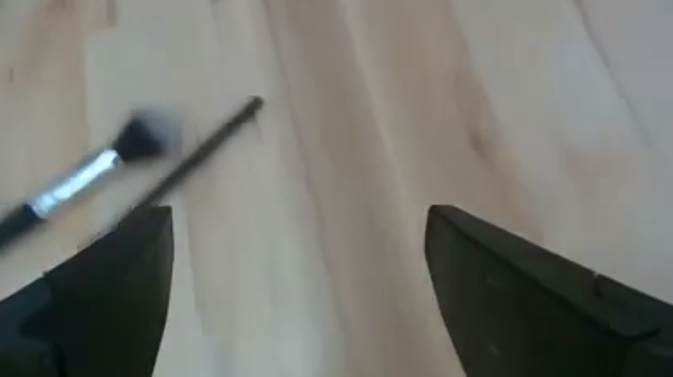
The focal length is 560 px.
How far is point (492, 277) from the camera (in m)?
0.083
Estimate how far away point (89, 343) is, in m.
0.064
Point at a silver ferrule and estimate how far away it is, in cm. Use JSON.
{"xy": [101, 164], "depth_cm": 24.8}
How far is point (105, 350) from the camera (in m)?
0.069
